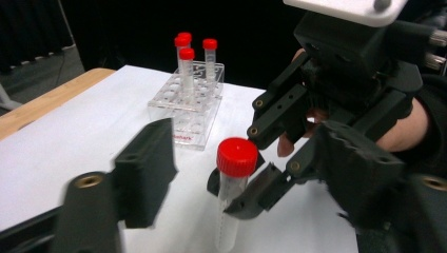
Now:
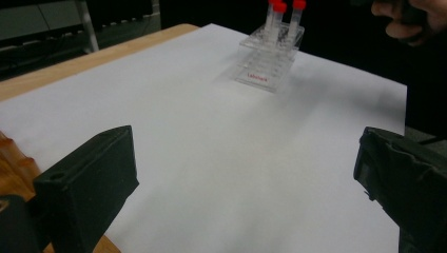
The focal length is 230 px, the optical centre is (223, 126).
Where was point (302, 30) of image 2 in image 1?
[221, 66]
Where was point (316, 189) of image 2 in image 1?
out of view
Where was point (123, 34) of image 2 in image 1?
[41, 73]
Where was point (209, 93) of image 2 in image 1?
hidden
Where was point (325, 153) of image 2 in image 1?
[269, 229]
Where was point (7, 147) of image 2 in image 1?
out of view
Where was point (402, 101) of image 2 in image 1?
hidden
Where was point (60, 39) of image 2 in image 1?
out of view
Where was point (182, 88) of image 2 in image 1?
[86, 172]
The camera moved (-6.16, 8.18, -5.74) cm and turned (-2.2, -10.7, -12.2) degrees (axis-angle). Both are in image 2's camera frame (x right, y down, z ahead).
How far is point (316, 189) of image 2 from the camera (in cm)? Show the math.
Match in image 1: out of view, so can't triangulate
Depth ≈ 25.8 cm
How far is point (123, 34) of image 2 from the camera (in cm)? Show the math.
Match in image 1: (41, 73)
Lens distortion: small
With the camera's turn undone = (41, 73) rotated by (2.2, 10.7, 12.2) degrees = (115, 41)
Disparity in x = 115 - 123 = -8 px, too small to triangulate
Depth ≈ 210.2 cm
